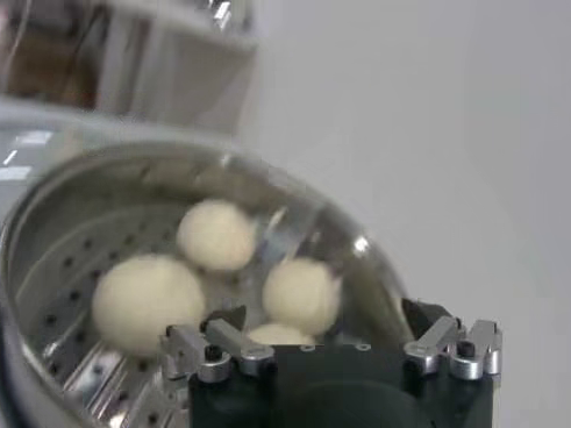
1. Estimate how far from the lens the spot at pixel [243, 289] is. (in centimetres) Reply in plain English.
From the lens, the spot at pixel [243, 289] is about 36.0 cm away.
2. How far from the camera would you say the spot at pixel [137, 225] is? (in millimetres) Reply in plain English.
In this image, the depth of the spot at pixel [137, 225] is roughly 372 mm.
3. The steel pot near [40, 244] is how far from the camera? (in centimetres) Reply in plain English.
The steel pot near [40, 244] lies at roughly 29.5 cm from the camera.
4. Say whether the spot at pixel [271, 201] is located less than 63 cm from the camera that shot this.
yes
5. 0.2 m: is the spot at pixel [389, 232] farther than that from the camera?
yes
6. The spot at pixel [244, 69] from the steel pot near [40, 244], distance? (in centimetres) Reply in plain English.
Straight-line distance, the spot at pixel [244, 69] to the steel pot near [40, 244]: 74.8 cm.
